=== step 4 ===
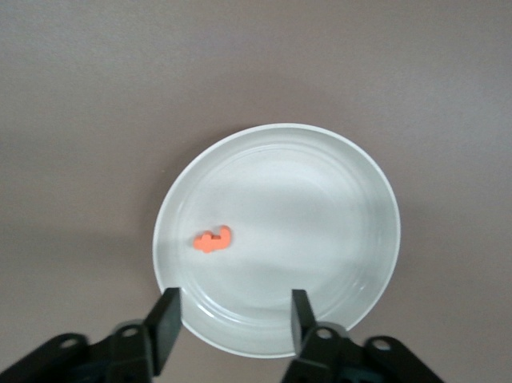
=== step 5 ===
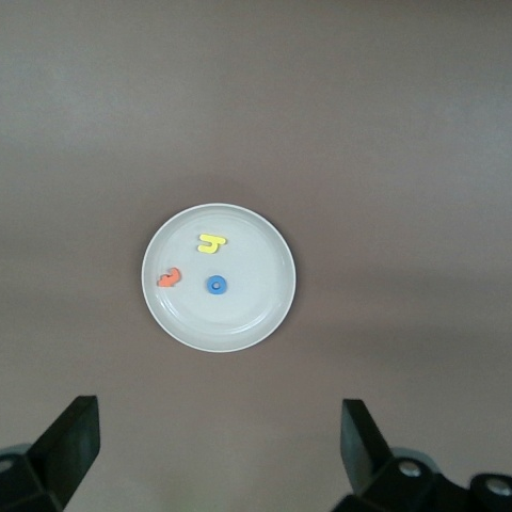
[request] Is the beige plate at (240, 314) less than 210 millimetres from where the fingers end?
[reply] no
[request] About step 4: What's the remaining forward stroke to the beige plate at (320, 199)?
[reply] Around 100 millimetres to go.
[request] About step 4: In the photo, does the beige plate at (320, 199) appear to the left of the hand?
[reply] no
